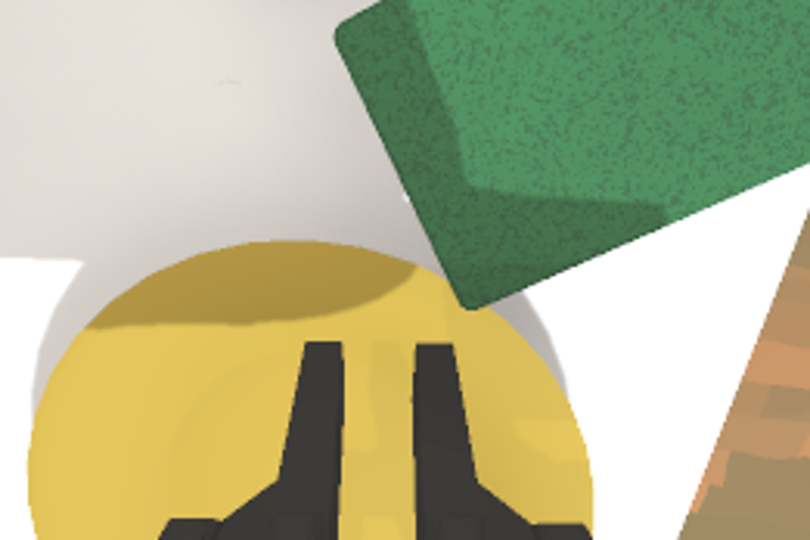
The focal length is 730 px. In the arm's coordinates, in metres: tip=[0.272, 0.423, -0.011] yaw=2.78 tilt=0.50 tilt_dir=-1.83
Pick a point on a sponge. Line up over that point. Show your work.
Sponge: at (647, 45)
Going straight down, the gripper lands at: (388, 311)
Offset right in the picture ≈ 0.046 m
Offset up in the picture ≈ 0.060 m
Picture right, in the arm's axes = (cos(yaw), sin(yaw)) = (cos(2.78), sin(2.78)) = (-0.935, 0.354)
Picture up, in the arm's axes = (-sin(yaw), cos(yaw)) = (-0.354, -0.935)
Move = offset right × picture right + offset up × picture up = 0.046 × (-0.935, 0.354) + 0.060 × (-0.354, -0.935) = (-0.064, -0.040) m
Goal = tip + move = (0.272, 0.423) + (-0.064, -0.040) = (0.208, 0.383) m
Distance to move = √((-0.064)² + (-0.040)²) = 0.075 m
Lined up before moving (within 0.02 m)? 0.075 ≥ 0.02, so no
